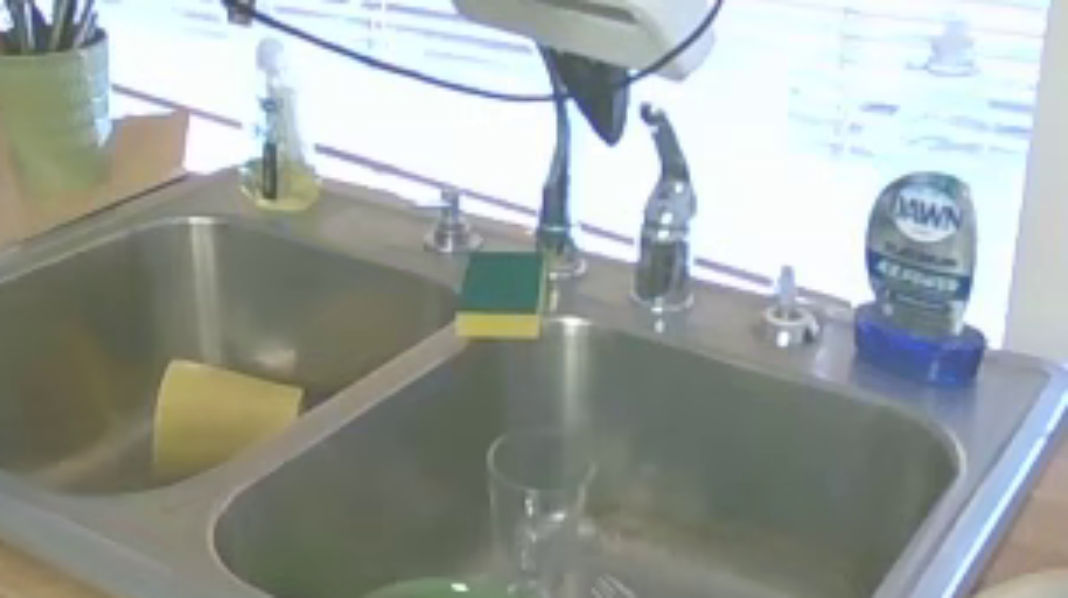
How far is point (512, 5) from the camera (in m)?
0.880
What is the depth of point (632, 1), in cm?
78.1
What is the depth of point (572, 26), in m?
0.853
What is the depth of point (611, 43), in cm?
83.9
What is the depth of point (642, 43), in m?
0.817
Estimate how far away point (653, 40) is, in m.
0.798
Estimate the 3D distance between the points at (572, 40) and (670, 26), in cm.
8.9
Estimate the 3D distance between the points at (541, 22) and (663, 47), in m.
0.106
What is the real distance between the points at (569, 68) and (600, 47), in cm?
6.0
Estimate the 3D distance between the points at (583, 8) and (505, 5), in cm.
7.0
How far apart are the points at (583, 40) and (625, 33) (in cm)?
4.3
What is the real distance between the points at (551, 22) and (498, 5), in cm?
4.6
